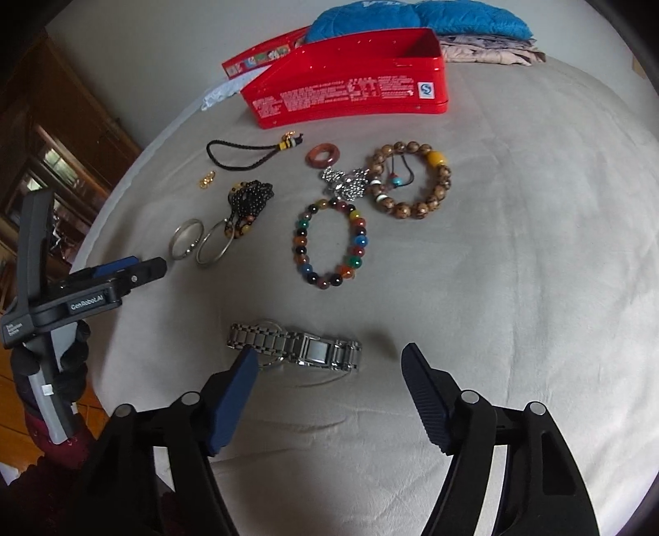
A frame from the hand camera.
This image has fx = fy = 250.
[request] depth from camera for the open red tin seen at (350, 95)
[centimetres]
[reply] The camera is 22.2 cm from the open red tin seen at (350, 95).
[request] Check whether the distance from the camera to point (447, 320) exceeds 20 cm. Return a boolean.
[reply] false
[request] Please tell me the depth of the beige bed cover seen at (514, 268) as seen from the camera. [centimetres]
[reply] Estimated at 12.4 cm.
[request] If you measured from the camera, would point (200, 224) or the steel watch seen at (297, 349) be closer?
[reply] The steel watch seen at (297, 349) is closer to the camera.
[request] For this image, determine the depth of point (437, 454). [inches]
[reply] Roughly 3.8 in.
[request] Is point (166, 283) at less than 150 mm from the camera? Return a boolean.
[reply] false
